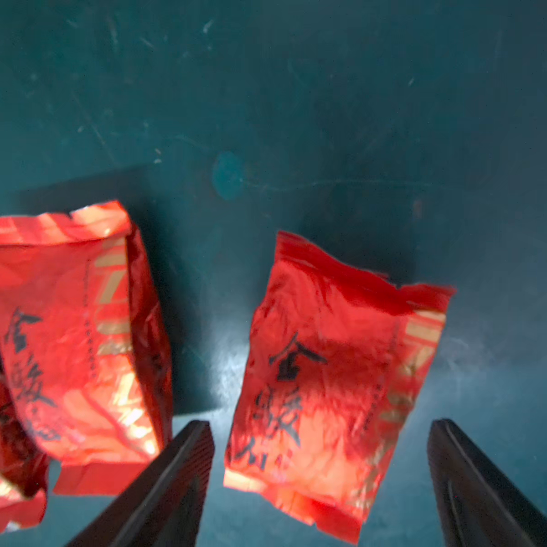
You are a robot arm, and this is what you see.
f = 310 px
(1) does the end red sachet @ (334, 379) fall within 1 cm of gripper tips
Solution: no
